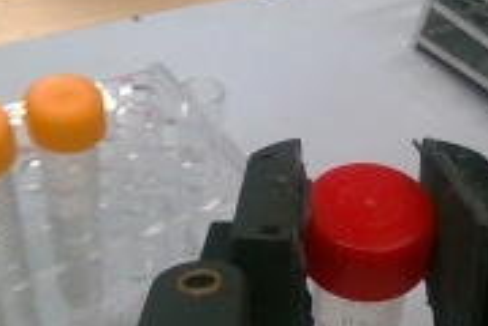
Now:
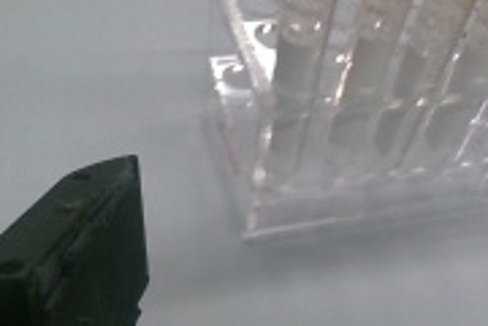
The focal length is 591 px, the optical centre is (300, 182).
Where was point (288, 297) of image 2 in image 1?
out of view
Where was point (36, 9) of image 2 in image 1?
out of view
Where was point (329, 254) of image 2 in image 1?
out of view
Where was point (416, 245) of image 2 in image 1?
out of view
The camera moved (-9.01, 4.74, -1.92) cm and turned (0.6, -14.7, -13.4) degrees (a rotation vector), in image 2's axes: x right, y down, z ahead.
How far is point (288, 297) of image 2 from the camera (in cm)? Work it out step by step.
In image 1: out of view, so can't triangulate
Depth by eye: about 22.5 cm
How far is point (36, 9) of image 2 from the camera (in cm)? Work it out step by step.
In image 1: out of view, so can't triangulate
Depth by eye: about 32.2 cm
